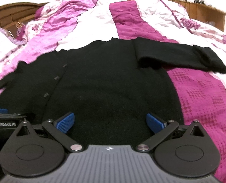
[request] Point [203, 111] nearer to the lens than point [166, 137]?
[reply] no
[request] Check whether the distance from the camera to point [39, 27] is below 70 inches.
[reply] yes
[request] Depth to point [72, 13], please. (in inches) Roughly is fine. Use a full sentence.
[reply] From the viewpoint of this photo, point [72, 13] is 33 inches away.
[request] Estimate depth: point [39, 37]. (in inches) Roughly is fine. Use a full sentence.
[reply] Point [39, 37] has a depth from the camera of 29 inches.
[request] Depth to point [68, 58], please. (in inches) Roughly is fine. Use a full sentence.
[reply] In this image, the depth of point [68, 58] is roughly 13 inches.
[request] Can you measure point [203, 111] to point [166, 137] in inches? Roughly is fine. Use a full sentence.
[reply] Point [203, 111] and point [166, 137] are 5 inches apart.
